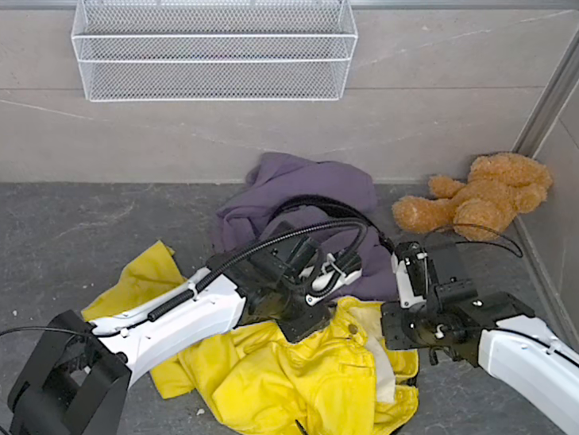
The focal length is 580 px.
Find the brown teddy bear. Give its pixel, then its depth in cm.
(498, 189), 110.9 cm
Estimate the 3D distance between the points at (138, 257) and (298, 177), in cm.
37.3
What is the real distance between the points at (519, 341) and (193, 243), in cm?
66.2
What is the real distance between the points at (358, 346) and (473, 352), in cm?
26.2
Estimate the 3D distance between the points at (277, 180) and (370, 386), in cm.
48.2
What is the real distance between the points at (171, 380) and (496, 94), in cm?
80.7
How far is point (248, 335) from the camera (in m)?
0.94
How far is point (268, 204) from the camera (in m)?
1.16
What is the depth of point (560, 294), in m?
1.12
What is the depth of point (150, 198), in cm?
121.7
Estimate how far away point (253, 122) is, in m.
1.15
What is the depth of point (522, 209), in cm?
107.5
